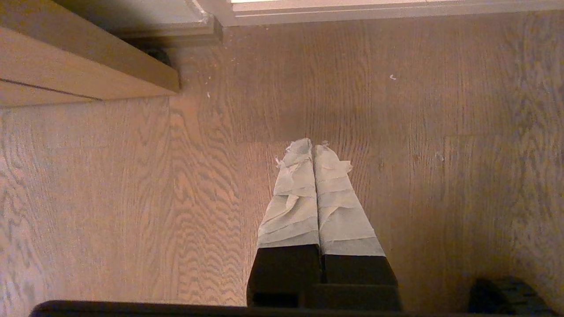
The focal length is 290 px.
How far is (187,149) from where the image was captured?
55.4cm

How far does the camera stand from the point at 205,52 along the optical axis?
0.537 m

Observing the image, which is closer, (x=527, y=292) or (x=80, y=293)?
(x=527, y=292)

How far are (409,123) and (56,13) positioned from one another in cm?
52.1

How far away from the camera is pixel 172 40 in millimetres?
514

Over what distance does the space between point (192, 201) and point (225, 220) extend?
3.01 inches

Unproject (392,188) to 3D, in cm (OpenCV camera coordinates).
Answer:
(20.8, 4.9, 53.9)

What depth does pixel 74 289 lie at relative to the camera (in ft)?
1.997

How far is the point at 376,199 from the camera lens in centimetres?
54.2

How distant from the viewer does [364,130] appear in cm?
53.3

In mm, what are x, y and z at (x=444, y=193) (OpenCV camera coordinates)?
(305, 58, 535)

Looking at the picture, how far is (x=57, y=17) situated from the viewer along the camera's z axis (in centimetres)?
26.2

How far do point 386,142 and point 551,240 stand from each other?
1.182 ft

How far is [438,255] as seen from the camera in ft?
1.789

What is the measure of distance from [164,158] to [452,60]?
22.41 inches

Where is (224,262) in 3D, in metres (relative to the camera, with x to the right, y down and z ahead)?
(-0.117, 0.201, 0.574)

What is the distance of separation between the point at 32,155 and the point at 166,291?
39.4 centimetres

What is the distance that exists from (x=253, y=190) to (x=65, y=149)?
1.287 feet

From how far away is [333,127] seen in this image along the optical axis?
0.535m
